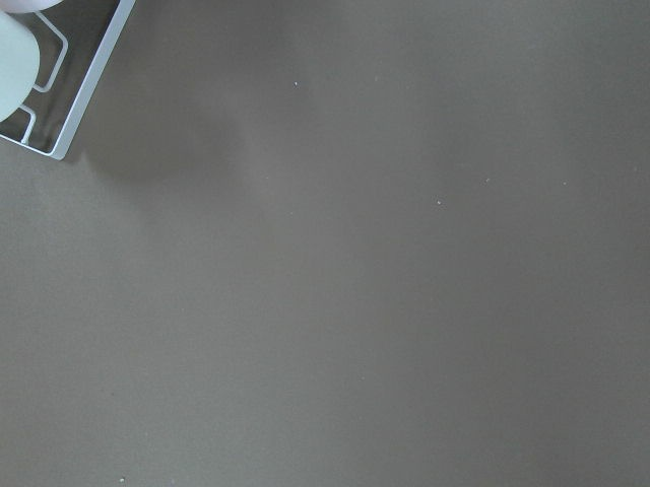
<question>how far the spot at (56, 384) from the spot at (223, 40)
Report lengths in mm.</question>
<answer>286 millimeters</answer>
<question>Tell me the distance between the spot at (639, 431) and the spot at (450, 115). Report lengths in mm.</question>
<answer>262 millimeters</answer>
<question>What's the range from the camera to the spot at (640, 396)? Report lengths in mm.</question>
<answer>332 millimeters</answer>
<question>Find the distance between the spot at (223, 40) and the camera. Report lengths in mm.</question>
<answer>357 millimeters</answer>
